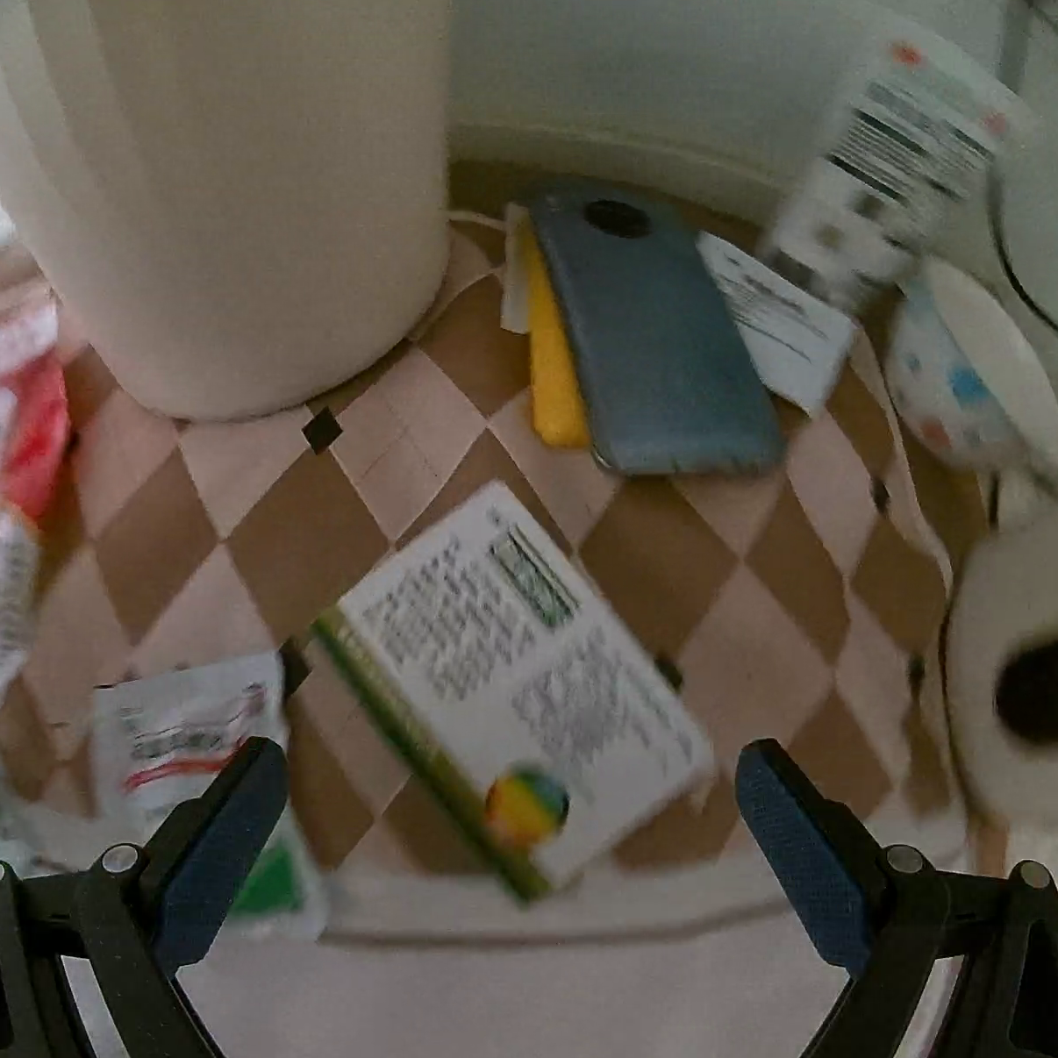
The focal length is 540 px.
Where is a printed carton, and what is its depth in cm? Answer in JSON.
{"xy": [514, 692], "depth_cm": 14.2}
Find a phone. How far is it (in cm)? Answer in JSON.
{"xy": [654, 333], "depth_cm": 18.0}
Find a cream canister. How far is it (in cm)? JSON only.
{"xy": [234, 194], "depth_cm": 8.8}
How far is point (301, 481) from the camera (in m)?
0.168
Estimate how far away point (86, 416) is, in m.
0.167
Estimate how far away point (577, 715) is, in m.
0.142
